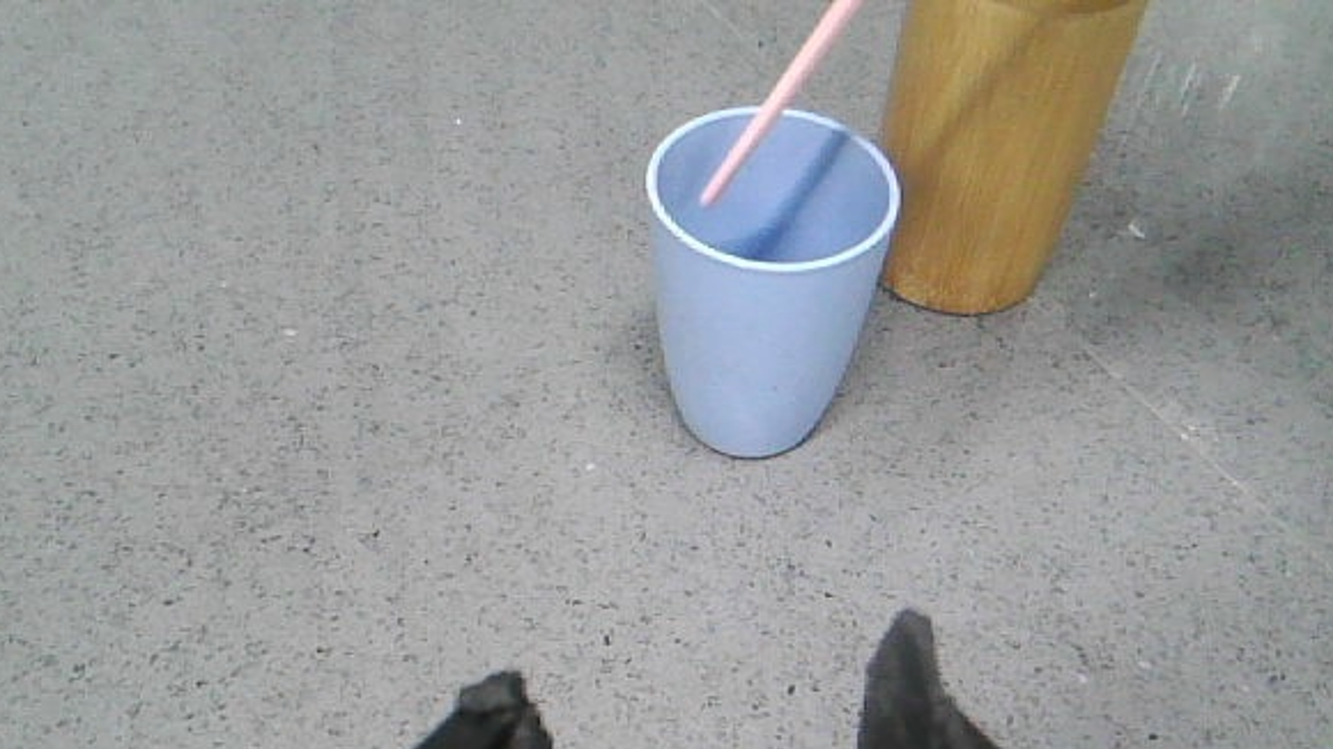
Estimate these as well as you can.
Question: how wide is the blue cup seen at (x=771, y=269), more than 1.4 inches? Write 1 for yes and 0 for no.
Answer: 1

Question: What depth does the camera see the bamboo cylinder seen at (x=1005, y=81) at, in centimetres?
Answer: Approximately 38.8 centimetres.

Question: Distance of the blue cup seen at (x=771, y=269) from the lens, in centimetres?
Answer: Somewhere near 32.6 centimetres.

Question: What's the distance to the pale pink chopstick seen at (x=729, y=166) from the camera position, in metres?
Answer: Close to 0.372 metres.

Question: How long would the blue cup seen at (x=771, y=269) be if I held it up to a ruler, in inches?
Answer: Around 4.4 inches, longest side.

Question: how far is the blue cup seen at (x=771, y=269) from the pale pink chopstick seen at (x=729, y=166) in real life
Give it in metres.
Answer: Estimated: 0.065 metres.

